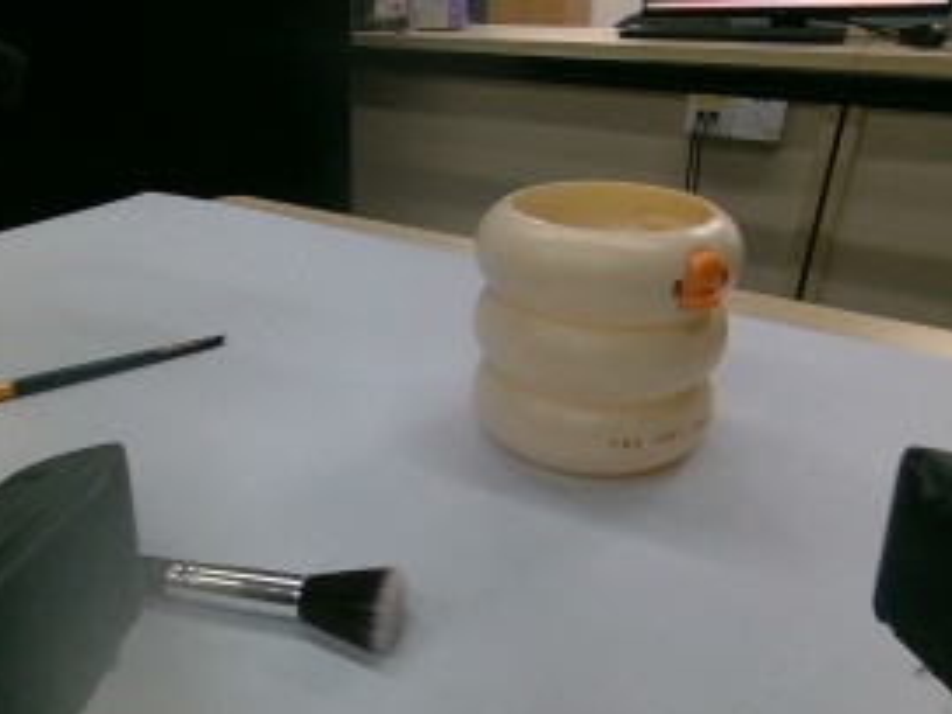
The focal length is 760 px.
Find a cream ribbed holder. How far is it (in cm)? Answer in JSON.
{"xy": [610, 257], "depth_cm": 25.9}
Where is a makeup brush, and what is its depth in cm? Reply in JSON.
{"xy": [348, 603], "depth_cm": 22.5}
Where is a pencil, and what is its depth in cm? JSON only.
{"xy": [8, 390], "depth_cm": 36.3}
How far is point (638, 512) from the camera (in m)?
0.287
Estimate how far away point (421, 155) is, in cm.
177.8
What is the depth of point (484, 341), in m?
0.308
